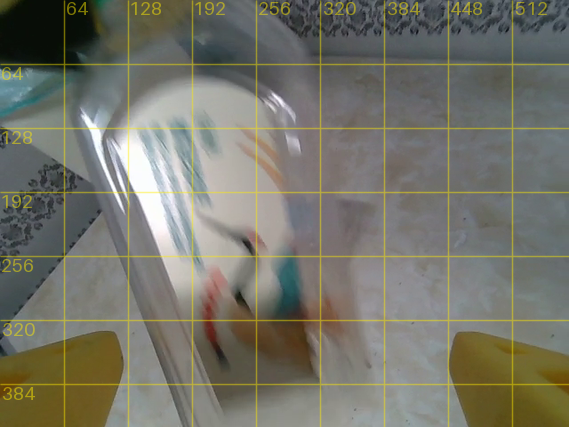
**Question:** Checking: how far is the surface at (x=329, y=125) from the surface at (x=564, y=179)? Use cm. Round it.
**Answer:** The distance from the surface at (x=329, y=125) to the surface at (x=564, y=179) is 31 cm.

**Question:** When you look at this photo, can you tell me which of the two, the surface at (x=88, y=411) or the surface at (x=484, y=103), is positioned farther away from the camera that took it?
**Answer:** Measured from the camera, the farther of the surface at (x=88, y=411) and the surface at (x=484, y=103) is the surface at (x=484, y=103).

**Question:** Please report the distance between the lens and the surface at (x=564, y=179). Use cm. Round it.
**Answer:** The camera is separated from the surface at (x=564, y=179) by 37 cm.

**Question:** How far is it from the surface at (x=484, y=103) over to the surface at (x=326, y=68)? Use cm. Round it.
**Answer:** The distance from the surface at (x=484, y=103) to the surface at (x=326, y=68) is 28 cm.

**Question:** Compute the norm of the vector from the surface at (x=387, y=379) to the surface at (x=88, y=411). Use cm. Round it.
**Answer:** In the real scene, the surface at (x=387, y=379) and the surface at (x=88, y=411) are separated by 31 cm, point to point.

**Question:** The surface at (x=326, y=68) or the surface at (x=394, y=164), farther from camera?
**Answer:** Of the surface at (x=326, y=68) and the surface at (x=394, y=164), the one sitting further away is the surface at (x=326, y=68).

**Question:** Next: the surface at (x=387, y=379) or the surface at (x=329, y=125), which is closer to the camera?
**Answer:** Weighing the surface at (x=387, y=379) against the surface at (x=329, y=125) for camera distance, the nearer is the surface at (x=387, y=379).

